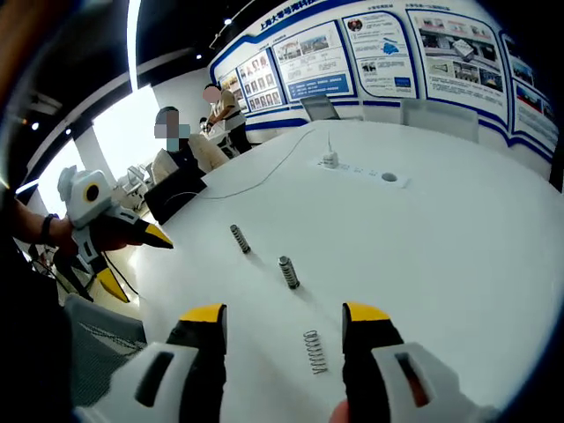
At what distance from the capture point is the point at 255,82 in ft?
8.809

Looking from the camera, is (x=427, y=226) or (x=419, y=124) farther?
(x=419, y=124)

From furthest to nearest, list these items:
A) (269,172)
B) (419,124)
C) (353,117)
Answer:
1. (353,117)
2. (419,124)
3. (269,172)

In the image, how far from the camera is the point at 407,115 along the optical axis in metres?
0.675

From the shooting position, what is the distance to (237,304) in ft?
0.787

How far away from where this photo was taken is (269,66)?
88.29 inches

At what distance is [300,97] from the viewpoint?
91.06 inches

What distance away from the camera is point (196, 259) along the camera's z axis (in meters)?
0.339

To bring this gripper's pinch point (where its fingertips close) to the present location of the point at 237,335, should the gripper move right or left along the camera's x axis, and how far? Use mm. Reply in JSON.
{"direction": "left", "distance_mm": 66}

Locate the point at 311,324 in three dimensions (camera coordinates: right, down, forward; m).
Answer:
(0.031, 0.127, 0.193)

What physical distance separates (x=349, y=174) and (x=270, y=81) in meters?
2.989

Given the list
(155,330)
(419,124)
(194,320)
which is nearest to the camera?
(194,320)

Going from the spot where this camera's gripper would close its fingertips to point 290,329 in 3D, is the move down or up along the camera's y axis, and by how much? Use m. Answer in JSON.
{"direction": "down", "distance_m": 0.072}

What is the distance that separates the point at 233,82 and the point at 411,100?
379.0cm

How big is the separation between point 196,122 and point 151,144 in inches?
50.11

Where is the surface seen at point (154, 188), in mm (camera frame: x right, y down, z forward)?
(-403, -92, 463)

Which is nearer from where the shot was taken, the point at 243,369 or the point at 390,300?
the point at 243,369

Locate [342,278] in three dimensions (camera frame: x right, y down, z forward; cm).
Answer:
(7.6, 8.1, 23.3)

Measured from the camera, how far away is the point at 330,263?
0.258m

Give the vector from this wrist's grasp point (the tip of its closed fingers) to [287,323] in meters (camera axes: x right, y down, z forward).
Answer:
(-0.001, 0.068, 0.076)

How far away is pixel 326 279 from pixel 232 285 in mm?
145

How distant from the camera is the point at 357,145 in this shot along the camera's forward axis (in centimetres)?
58.1

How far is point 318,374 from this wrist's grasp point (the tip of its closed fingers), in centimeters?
11.0

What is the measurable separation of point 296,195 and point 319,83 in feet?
7.688

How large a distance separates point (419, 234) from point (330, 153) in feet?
1.030

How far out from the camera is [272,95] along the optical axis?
2.651 meters

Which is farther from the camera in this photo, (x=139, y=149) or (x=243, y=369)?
(x=139, y=149)
